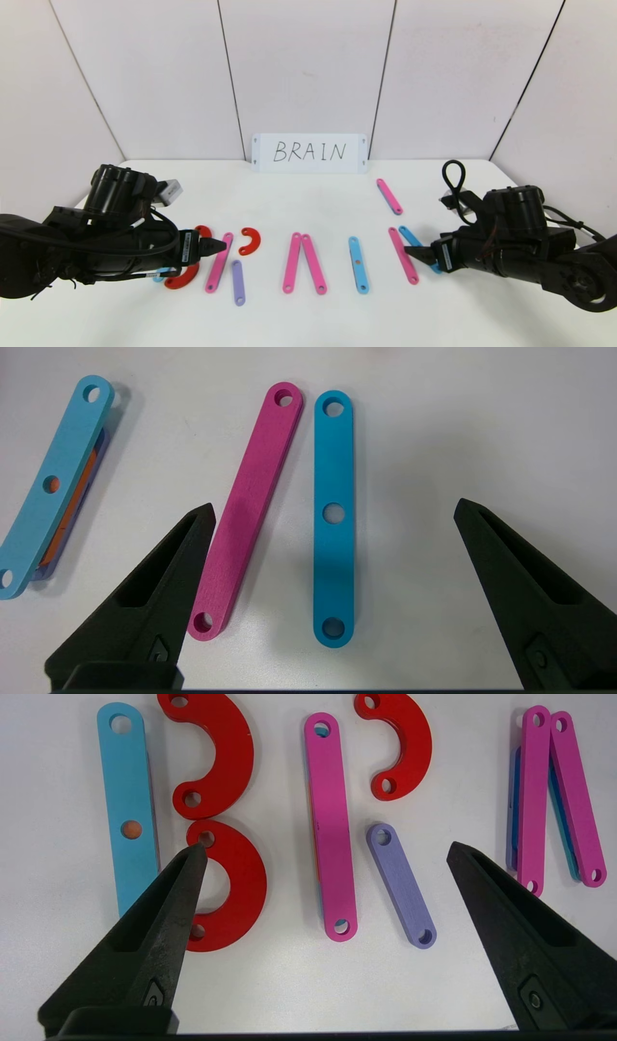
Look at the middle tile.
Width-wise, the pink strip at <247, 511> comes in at 0.8 inches.
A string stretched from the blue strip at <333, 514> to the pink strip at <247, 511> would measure 1.6 inches.
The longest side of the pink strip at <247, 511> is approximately 5.0 inches.
